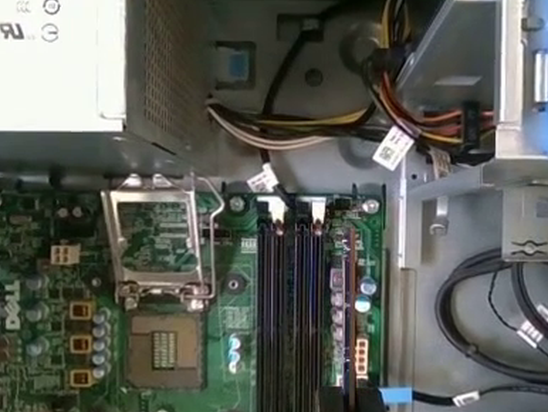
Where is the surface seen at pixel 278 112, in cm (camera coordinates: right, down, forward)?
(0.3, -5.0, 31.4)

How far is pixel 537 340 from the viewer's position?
0.977ft

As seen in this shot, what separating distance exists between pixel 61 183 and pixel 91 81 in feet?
0.541

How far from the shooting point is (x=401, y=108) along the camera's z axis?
0.873ft

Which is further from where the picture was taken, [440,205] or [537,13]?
[440,205]

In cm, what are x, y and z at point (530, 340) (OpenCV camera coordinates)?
(14.2, 7.4, 29.7)

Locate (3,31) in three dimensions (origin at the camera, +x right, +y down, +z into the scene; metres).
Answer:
(-0.076, -0.049, 0.168)

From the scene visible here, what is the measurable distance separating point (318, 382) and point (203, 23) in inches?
7.57

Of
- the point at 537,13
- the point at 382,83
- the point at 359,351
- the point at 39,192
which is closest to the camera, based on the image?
the point at 537,13

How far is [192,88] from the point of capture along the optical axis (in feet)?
0.843

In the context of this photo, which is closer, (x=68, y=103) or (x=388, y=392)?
(x=68, y=103)

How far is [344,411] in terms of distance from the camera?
147 millimetres

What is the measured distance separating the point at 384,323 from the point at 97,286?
158 millimetres

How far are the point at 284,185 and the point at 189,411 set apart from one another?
134mm

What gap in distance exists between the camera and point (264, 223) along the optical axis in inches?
11.64

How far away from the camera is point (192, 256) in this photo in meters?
0.304

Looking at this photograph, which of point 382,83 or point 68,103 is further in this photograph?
point 382,83

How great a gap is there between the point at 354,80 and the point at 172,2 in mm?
124

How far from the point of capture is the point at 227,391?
0.987 feet

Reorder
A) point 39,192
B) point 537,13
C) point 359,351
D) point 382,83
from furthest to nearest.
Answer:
point 39,192 → point 359,351 → point 382,83 → point 537,13

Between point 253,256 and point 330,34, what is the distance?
128mm

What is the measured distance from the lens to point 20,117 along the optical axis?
167 millimetres

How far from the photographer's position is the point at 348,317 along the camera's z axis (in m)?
0.289
